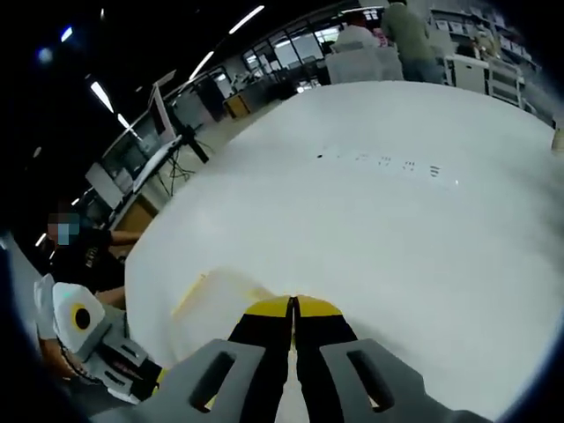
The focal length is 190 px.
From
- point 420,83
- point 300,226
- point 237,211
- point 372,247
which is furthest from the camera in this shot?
point 420,83

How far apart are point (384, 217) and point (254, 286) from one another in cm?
18.5

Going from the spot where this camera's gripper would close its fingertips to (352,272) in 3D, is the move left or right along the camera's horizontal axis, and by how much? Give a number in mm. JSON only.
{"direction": "right", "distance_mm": 57}

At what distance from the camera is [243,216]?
327 millimetres

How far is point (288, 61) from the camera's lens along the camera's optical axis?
369.1 cm

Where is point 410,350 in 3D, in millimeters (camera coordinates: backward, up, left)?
(-106, -121, -108)

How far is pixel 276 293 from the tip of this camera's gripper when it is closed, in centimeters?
9.0

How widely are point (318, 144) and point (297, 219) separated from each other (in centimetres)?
20.4

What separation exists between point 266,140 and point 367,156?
0.33m

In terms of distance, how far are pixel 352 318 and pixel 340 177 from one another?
0.690 feet

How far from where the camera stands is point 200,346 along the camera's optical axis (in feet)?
0.62

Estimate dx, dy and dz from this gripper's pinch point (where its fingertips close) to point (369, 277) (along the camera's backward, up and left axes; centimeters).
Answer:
(-4.5, -0.9, -7.2)

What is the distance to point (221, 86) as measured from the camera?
441.7cm

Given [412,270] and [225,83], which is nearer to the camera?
[412,270]

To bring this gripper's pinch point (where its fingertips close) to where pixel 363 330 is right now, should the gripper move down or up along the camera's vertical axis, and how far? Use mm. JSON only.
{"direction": "down", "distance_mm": 54}

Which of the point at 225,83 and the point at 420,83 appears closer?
the point at 420,83

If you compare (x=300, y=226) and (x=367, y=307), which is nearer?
(x=367, y=307)

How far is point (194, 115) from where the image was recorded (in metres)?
4.50

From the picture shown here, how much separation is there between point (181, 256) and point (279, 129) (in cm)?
45.8

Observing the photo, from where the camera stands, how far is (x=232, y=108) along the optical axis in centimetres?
438.8

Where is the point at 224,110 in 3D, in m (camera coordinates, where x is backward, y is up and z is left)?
(-4.835, 3.178, 1.973)

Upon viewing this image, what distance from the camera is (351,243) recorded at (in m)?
0.21

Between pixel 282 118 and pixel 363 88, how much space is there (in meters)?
0.35

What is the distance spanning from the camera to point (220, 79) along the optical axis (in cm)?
428.4

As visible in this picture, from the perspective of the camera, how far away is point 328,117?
47.1cm

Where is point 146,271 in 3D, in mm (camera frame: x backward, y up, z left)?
(-365, -149, 369)

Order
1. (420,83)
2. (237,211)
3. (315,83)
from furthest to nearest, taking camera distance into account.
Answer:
(315,83), (420,83), (237,211)
